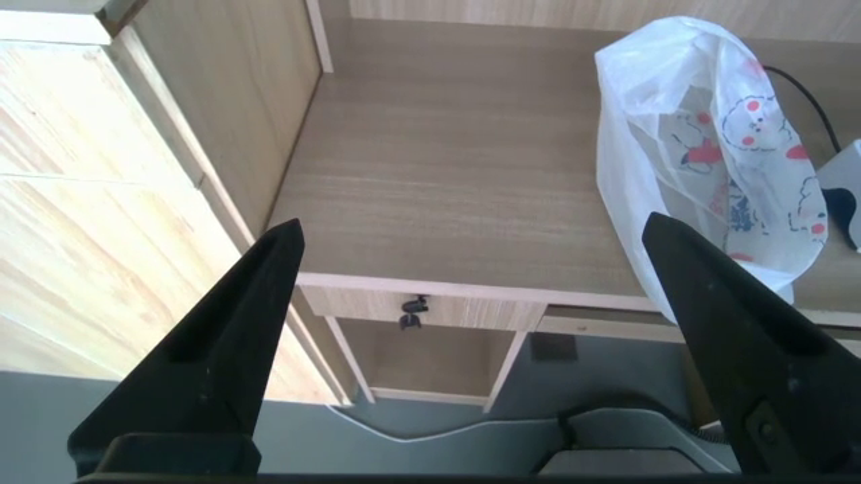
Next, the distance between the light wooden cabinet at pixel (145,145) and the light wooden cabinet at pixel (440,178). around 29.4 cm
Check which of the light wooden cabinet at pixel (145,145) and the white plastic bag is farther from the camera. the white plastic bag
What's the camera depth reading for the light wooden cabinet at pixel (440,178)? around 51.5 cm
